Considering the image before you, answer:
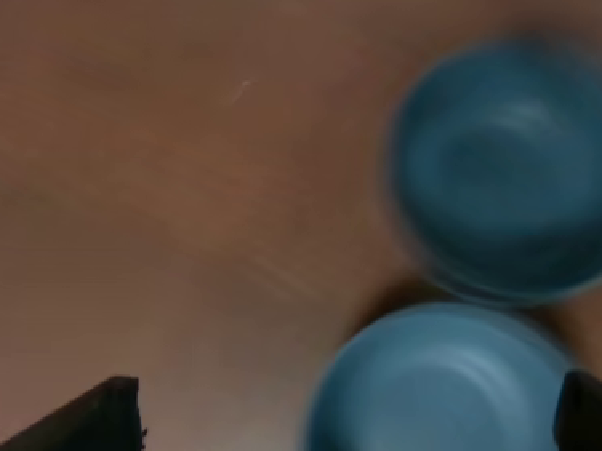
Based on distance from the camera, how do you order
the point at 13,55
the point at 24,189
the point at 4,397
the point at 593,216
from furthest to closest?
1. the point at 13,55
2. the point at 24,189
3. the point at 4,397
4. the point at 593,216

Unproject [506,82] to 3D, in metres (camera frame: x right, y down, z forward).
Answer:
(0.146, -0.102, 0.357)

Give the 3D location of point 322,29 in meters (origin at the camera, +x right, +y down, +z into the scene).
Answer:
(0.018, -0.159, 0.417)

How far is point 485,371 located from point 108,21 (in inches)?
16.15

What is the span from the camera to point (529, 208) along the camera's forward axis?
360 mm

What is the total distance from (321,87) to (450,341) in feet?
0.704

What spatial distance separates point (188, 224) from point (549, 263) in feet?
0.865

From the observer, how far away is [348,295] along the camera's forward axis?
0.371 meters

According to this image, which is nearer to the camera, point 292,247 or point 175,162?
point 292,247

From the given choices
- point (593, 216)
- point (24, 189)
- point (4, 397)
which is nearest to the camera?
point (593, 216)

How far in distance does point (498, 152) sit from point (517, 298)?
0.361ft

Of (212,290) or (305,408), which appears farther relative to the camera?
(212,290)

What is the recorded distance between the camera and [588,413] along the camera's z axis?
8.2 centimetres

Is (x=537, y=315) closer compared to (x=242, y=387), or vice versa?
(x=537, y=315)

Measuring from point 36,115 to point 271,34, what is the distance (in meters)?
0.205

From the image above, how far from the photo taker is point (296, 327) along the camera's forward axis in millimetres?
373

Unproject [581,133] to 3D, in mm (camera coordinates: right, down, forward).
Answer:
(199, -65, 353)

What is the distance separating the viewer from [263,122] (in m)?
0.408

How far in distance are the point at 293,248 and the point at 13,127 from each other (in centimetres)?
25.7

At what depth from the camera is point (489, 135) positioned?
1.233 feet

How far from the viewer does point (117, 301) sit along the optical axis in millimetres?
397

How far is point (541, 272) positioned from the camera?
1.136 ft

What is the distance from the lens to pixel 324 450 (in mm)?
319
